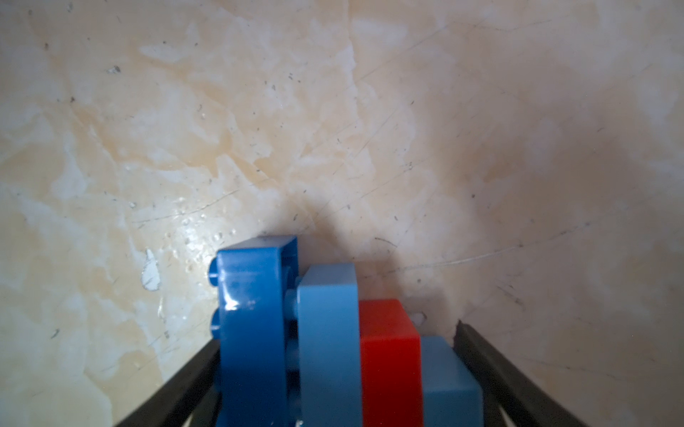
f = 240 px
How far does the surface at (491, 412) lie from the point of view of this shot (cm)? -> Somewhere near 6.3 cm.
Of the surface at (368, 56) and the surface at (260, 393), which lies nearer to the camera? -> The surface at (260, 393), by the look of it.
Judging by depth only, is the surface at (359, 354) nearer to the viewer than the surface at (124, 194)? True or false? -> True.
How far back from the lens is the surface at (232, 371) (cm)? -> The depth is 7.3 cm.
